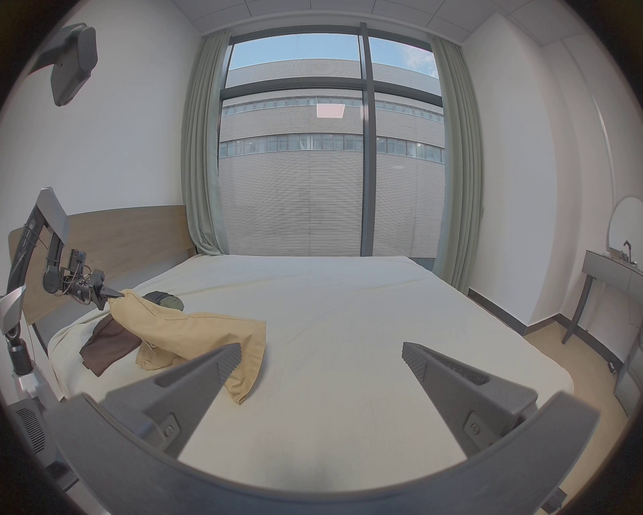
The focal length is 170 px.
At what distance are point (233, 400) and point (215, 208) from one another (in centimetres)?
146.9

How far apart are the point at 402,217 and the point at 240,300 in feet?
4.59

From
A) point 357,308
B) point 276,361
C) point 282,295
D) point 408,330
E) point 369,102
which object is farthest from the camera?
point 369,102

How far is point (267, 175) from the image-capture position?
55.87 inches

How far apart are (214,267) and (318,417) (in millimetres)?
1164

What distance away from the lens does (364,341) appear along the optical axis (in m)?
0.50

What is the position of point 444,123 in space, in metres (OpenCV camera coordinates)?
(1.128, -1.234, 1.119)

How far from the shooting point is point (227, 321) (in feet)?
1.28

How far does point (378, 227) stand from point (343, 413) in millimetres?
1380

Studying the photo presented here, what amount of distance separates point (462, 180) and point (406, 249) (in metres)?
0.81

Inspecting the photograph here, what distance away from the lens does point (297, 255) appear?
1614mm

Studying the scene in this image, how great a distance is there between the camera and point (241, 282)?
90.1 centimetres

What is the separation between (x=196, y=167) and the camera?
1176mm

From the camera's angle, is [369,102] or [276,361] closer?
[276,361]

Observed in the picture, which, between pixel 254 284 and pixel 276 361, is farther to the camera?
pixel 254 284

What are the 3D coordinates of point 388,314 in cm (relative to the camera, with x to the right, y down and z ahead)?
(26.4, 21.7, 63.2)

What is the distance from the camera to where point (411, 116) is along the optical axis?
1.20 m

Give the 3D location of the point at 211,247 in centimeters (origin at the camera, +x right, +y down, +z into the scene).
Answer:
(-98.2, -9.4, 141.0)

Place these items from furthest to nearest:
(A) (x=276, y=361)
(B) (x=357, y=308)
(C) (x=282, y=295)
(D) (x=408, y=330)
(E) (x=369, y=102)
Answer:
(E) (x=369, y=102) > (C) (x=282, y=295) > (B) (x=357, y=308) > (D) (x=408, y=330) > (A) (x=276, y=361)

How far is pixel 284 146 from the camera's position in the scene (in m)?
1.36

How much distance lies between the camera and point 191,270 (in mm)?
1050

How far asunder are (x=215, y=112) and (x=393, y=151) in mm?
1604

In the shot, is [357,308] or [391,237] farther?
[391,237]
